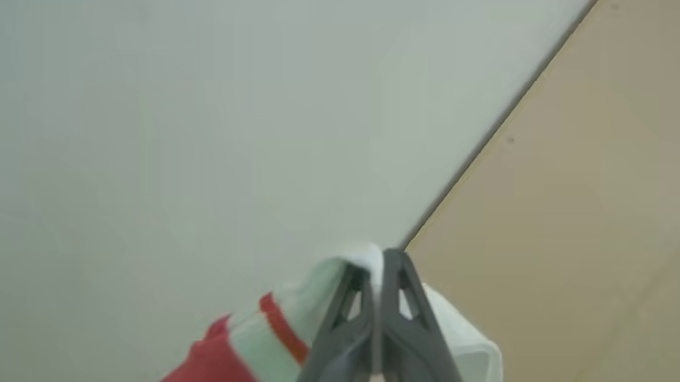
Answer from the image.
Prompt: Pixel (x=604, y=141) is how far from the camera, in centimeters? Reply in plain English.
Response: I'd estimate 66 centimeters.

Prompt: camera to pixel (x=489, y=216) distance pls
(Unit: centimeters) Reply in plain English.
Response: Maybe 69 centimeters.

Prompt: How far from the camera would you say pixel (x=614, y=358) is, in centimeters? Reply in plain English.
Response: I'd estimate 55 centimeters.

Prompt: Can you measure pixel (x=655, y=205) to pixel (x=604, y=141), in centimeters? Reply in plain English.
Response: Just about 12 centimeters.

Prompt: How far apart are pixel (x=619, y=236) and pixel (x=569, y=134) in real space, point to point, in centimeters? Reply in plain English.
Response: It's about 18 centimeters.

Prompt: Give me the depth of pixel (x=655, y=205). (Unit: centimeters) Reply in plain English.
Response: Roughly 60 centimeters from the viewpoint.

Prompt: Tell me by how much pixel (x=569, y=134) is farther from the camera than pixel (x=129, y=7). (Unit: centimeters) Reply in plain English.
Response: Pixel (x=569, y=134) is 36 centimeters farther back.

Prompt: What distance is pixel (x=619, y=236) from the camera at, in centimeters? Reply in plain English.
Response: Estimated at 61 centimeters.

